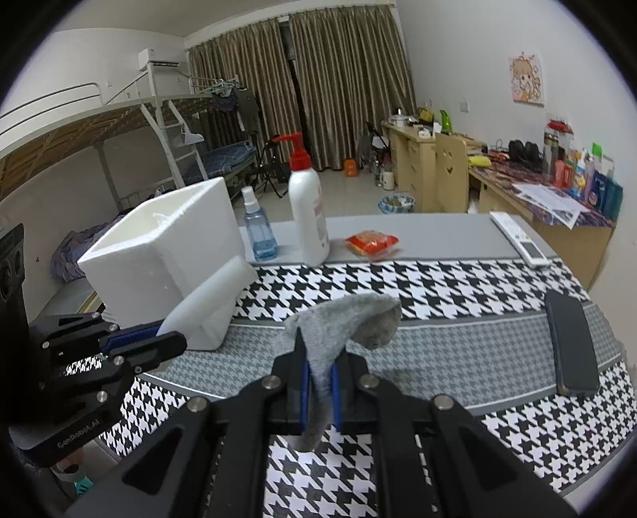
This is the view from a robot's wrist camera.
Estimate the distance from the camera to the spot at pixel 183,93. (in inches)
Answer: Approximately 104.0 inches
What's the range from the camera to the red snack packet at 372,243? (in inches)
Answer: Approximately 14.4 inches
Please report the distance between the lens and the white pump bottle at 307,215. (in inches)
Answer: Approximately 12.9 inches
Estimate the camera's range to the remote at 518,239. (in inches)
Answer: Approximately 12.9 inches
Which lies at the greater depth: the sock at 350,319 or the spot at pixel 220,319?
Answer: The spot at pixel 220,319
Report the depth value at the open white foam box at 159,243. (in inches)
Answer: Approximately 7.2 inches
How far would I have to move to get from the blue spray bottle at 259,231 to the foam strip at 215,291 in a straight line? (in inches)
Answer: Approximately 10.8 inches
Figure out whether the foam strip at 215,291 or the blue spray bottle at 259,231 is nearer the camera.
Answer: The foam strip
